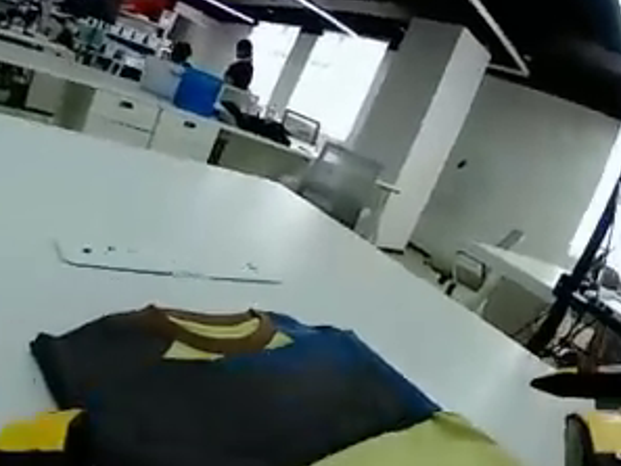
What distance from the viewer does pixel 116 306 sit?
35.9 cm

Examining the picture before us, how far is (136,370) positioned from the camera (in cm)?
28.7

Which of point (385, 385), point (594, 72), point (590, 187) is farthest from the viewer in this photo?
point (590, 187)

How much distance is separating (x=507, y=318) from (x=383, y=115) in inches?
109.69

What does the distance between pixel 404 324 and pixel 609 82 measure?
4.609 metres

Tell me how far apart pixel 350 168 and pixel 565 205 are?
2823mm

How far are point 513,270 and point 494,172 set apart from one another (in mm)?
3097

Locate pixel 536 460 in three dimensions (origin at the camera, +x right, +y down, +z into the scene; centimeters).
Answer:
(23.6, 24.1, 37.4)

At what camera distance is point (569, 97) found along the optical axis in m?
4.374

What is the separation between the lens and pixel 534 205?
449.5 cm

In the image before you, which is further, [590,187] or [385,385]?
[590,187]

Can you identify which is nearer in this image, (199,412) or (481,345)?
(199,412)

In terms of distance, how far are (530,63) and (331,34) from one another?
2845 millimetres

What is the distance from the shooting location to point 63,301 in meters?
0.324

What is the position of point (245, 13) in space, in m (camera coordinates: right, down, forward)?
(-0.992, -3.289, 5.991)

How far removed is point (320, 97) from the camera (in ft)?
19.352

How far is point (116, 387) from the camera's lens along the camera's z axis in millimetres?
260

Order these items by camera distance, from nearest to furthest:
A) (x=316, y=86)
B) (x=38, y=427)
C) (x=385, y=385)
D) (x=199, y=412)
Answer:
(x=38, y=427) → (x=199, y=412) → (x=385, y=385) → (x=316, y=86)

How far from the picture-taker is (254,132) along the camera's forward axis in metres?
2.885

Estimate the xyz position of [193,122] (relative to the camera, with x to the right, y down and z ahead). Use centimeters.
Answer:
(-66.5, -62.6, 238.4)

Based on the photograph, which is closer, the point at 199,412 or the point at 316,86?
the point at 199,412

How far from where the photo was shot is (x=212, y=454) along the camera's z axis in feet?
0.787

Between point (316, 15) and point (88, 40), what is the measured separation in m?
3.107
